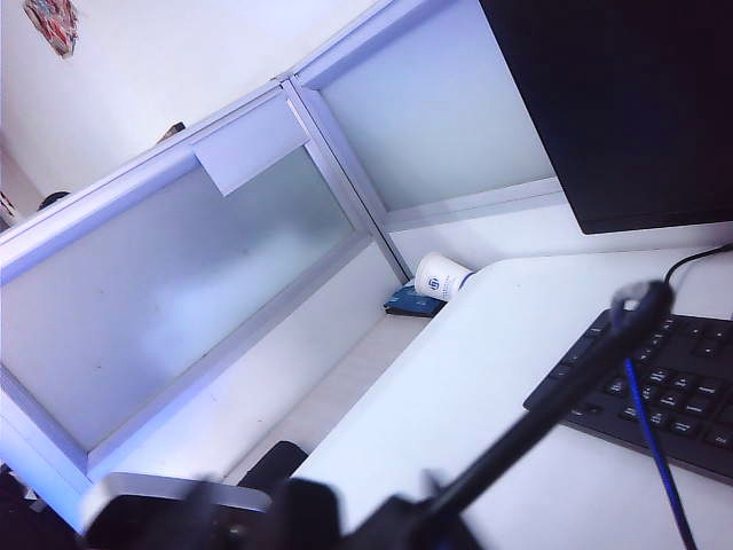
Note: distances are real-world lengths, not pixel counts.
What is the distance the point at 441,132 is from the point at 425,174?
0.293 ft

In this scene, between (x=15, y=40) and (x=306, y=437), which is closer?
(x=306, y=437)

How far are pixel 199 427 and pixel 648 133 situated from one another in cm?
67.1

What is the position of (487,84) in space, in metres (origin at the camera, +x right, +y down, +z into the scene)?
(0.139, -0.230, 0.636)

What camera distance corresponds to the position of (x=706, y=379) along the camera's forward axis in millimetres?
383

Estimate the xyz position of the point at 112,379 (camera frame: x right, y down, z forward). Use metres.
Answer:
(-0.356, 0.145, 0.716)

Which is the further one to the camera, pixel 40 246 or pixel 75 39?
pixel 75 39

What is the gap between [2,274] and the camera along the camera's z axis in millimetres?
629

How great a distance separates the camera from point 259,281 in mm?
844

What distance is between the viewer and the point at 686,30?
1.190 ft

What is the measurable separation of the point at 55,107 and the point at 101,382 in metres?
1.779

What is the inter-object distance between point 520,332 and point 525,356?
0.149ft

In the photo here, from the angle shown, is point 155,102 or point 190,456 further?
point 155,102

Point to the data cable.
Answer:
(644, 417)

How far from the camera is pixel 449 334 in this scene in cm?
67.3

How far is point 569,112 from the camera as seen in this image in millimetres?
464

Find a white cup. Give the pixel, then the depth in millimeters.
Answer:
(441, 280), 806 millimeters

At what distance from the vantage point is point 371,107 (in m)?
0.795

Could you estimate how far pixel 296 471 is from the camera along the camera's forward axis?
59.7cm
